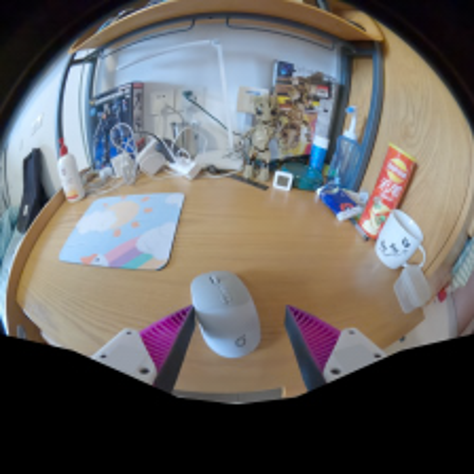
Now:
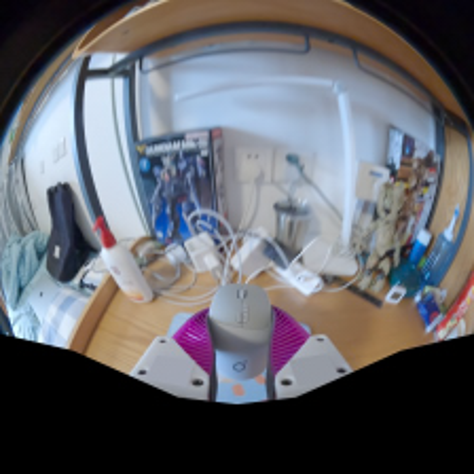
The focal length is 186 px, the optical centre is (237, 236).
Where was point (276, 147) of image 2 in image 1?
[176, 88]
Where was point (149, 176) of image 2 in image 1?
[94, 118]
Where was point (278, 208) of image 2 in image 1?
[173, 125]
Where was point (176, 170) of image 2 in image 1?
[110, 110]
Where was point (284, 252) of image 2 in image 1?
[170, 147]
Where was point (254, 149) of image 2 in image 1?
[162, 91]
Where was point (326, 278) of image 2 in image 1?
[210, 168]
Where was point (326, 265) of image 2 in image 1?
[213, 162]
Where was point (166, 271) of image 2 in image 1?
[97, 183]
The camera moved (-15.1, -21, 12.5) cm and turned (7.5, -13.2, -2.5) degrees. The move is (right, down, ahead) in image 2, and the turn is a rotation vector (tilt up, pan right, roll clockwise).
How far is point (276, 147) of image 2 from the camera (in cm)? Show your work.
Same point in image 1: (176, 88)
Lens distortion: too large to triangulate
Depth by eye: about 37.4 cm
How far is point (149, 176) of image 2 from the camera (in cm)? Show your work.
Same point in image 1: (94, 118)
Lens distortion: too large to triangulate
Depth by eye: about 37.8 cm
